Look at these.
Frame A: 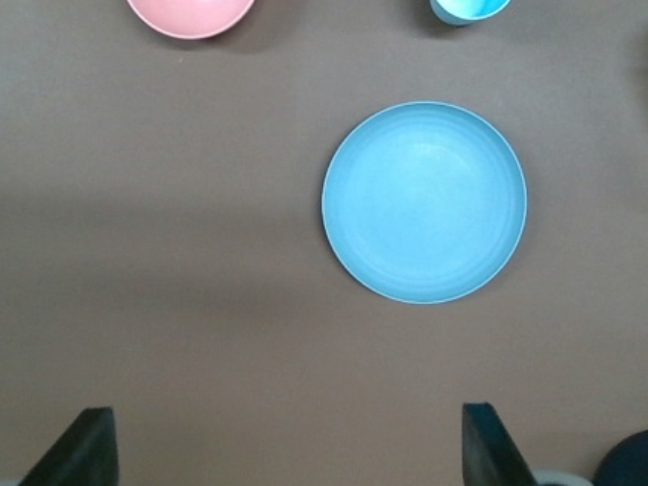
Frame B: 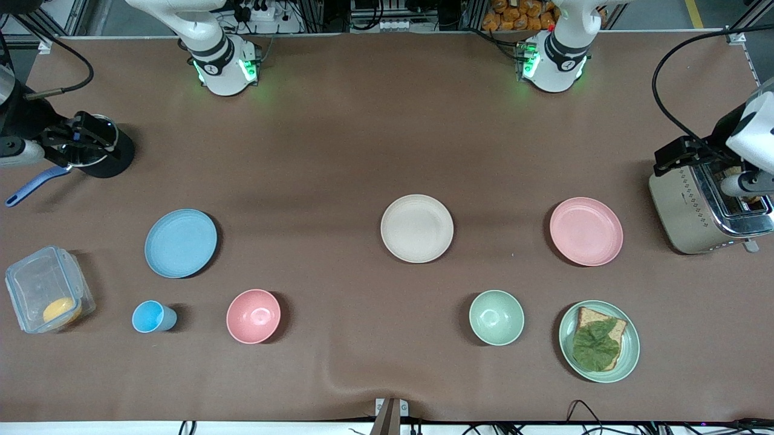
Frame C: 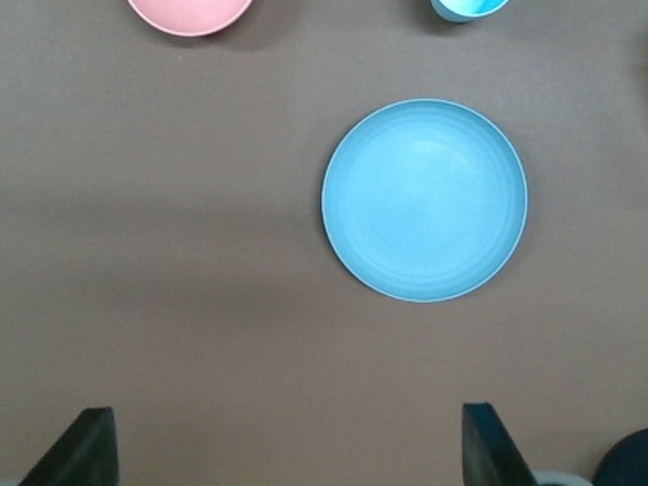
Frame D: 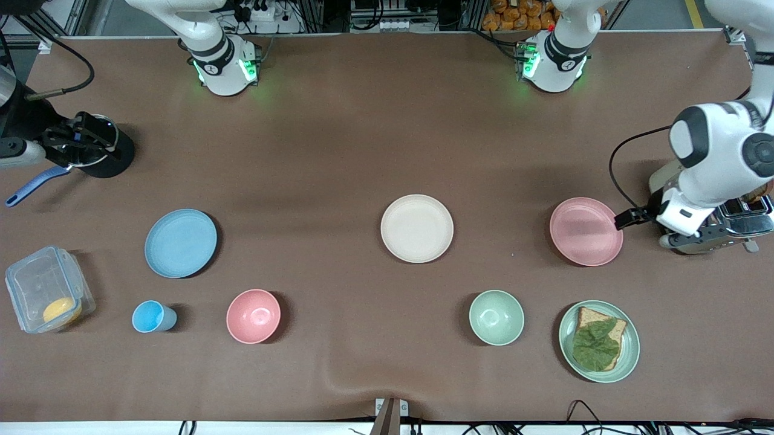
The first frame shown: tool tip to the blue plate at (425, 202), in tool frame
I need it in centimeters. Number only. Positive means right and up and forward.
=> [+11.2, +0.5, +43.3]
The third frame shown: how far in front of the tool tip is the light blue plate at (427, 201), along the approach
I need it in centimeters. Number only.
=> 43.1
